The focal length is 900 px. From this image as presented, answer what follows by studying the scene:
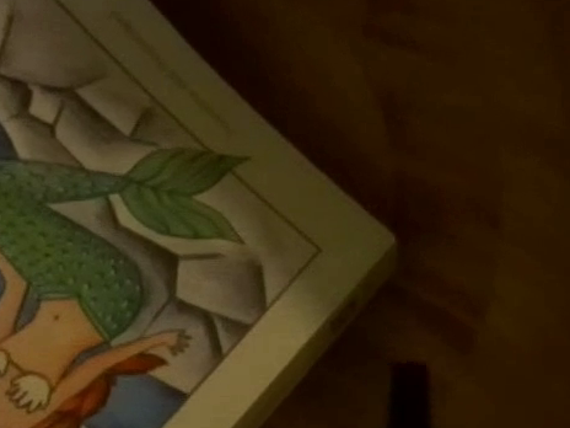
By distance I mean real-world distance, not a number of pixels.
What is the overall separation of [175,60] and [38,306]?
0.056 metres

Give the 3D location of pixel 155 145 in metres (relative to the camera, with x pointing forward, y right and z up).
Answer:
(0.189, -0.025, 0.013)

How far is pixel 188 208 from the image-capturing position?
7.44 inches

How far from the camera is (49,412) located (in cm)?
18.5

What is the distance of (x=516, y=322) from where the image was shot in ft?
0.574

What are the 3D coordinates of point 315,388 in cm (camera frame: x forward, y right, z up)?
(21.1, 0.7, -4.1)

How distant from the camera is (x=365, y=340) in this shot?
206mm

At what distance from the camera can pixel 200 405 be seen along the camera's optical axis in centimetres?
18.6

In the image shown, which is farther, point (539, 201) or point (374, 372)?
point (374, 372)

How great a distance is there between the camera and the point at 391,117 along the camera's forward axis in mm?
187

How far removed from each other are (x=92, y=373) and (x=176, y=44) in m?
0.068

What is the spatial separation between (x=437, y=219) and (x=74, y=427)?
8.5 centimetres

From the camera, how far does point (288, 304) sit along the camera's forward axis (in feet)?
0.620

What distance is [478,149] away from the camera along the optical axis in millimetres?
172

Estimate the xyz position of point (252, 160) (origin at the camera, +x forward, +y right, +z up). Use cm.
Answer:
(19.1, -0.6, 1.1)

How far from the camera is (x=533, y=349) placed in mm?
171

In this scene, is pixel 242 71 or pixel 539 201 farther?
pixel 242 71

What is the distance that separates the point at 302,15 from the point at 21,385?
92mm

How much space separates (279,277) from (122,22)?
59 mm

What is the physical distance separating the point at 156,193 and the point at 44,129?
24 mm
